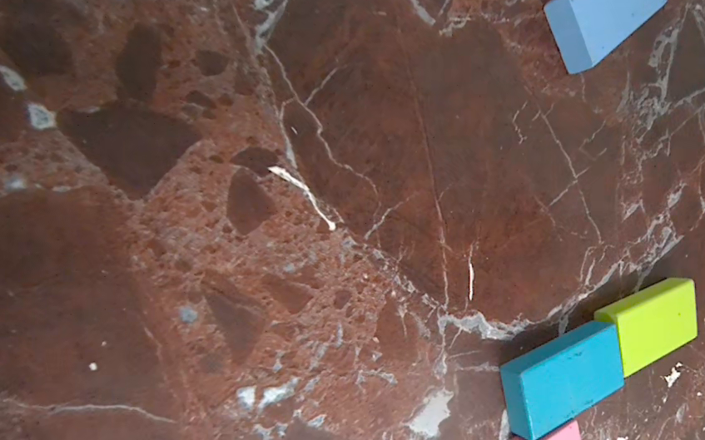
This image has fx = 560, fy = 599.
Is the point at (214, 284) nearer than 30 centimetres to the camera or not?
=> yes
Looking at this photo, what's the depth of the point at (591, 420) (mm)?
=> around 247 millimetres
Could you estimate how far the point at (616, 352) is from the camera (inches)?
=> around 9.3 inches
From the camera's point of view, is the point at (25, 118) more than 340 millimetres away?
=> no
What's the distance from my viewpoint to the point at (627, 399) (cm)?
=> around 25.8 centimetres
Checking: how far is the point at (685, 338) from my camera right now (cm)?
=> around 25.7 centimetres
